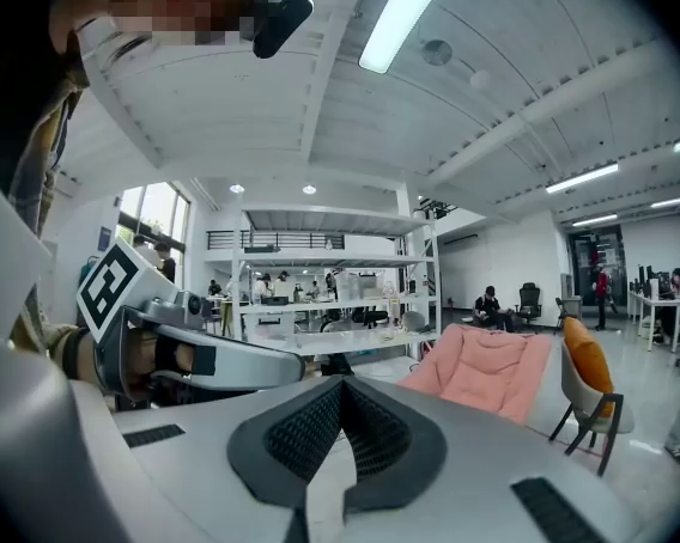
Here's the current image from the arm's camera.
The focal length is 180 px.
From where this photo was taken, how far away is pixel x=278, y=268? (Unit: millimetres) 1987mm
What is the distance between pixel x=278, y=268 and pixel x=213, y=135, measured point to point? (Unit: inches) 69.6in
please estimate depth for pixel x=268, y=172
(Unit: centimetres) 205.7cm
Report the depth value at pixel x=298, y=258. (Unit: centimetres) 154.8cm
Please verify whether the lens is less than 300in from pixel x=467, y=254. yes
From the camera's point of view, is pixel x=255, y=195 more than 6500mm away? no
